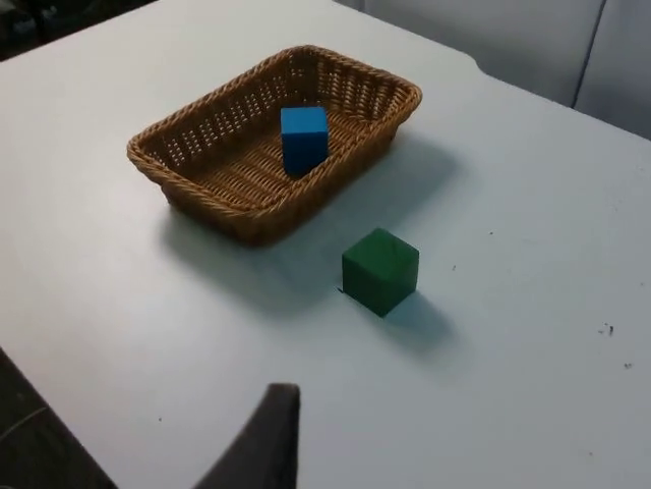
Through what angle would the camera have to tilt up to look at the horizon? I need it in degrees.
44°

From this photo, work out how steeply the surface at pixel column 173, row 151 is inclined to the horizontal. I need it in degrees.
72°

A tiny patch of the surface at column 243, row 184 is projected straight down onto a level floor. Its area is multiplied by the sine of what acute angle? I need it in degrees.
89°

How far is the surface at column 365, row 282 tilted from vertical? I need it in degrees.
1°

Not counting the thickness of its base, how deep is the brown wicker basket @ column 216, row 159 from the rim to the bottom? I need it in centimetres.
6.0 centimeters

